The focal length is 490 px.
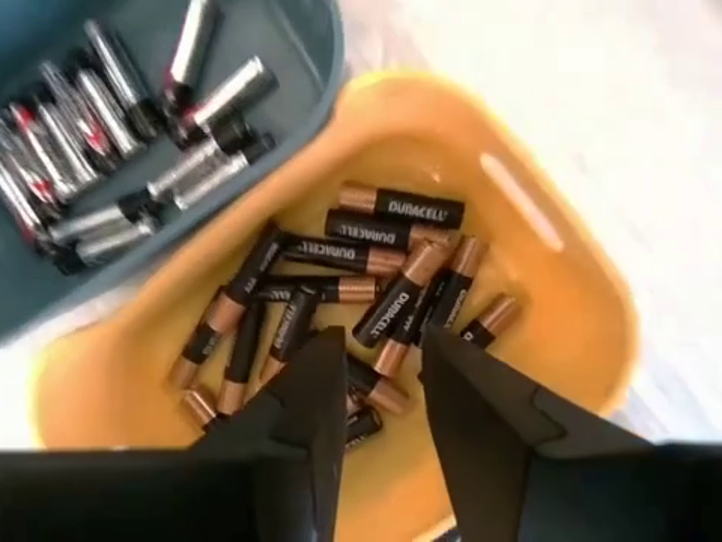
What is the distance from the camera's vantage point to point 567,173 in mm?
174

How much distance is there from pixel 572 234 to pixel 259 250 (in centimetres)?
10.2

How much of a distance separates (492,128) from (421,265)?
61mm

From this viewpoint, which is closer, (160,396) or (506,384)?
(506,384)

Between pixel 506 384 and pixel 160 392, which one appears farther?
pixel 160 392

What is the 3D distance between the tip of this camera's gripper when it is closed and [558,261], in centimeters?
6.2

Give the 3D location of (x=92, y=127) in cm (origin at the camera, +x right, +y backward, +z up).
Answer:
(-10.1, -17.6, 5.4)

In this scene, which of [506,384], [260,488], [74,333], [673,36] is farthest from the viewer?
[673,36]

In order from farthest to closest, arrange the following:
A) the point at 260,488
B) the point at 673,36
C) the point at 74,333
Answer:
the point at 673,36 → the point at 74,333 → the point at 260,488

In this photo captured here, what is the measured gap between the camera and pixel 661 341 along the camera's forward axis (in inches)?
6.89

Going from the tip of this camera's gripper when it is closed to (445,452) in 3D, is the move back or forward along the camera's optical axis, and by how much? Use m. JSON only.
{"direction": "back", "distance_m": 0.021}

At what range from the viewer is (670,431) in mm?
177

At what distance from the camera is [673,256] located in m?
0.173

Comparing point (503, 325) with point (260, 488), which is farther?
point (503, 325)

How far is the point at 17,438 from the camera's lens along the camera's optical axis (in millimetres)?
202

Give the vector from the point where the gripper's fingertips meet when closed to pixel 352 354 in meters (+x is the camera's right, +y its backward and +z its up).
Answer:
(-0.008, -0.069, -0.012)

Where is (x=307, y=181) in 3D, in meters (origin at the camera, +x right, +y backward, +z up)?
(-0.018, -0.161, 0.030)

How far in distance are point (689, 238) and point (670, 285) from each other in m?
0.017

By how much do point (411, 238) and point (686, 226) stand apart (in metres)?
0.095

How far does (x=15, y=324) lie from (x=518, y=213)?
6.12 inches

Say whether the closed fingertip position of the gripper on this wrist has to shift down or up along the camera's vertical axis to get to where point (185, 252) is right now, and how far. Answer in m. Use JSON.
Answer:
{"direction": "up", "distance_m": 0.024}

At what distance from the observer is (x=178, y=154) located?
18.0cm

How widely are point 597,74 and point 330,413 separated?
0.156 meters

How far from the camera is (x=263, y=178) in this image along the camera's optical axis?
13.8 centimetres

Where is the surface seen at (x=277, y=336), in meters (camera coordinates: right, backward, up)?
(-0.031, -0.176, -0.024)

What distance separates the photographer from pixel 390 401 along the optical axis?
0.571ft

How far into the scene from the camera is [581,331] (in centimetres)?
13.6
